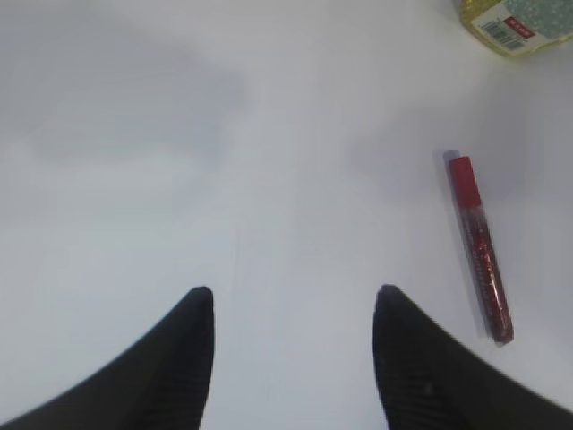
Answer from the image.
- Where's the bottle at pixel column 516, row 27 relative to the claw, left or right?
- Right.
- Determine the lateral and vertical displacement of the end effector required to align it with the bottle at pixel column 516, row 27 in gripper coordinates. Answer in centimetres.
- 13.0 centimetres right; 7.4 centimetres up.
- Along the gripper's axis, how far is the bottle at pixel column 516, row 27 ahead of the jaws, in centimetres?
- ~17.7 centimetres.
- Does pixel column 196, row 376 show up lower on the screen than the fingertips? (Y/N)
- Y.
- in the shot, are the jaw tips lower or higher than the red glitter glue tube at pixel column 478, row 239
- Lower.
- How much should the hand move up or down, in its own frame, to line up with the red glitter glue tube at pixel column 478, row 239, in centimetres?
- 5.2 centimetres down.
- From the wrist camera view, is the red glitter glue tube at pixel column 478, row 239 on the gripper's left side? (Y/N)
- N.
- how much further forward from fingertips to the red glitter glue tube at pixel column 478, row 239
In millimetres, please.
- ~155 millimetres.
